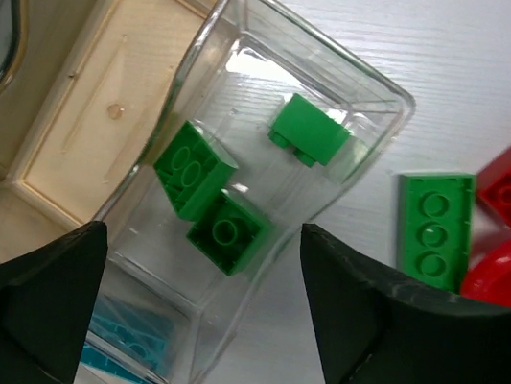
The red lego at column 504, row 180 left of the gripper? Answer yes or no.
Answer:
no
Align with the green lego at column 302, row 127: left or right? Use a full sentence.
Answer:
Relative to my fingers, the green lego at column 302, row 127 is on my right.
How far does the hand need to go straight ahead to be even with the green brick at column 194, row 168? Use a full sentence.
Answer:
The fingertips would draw level with the green brick at column 194, row 168 after a forward move of 1.4 in.
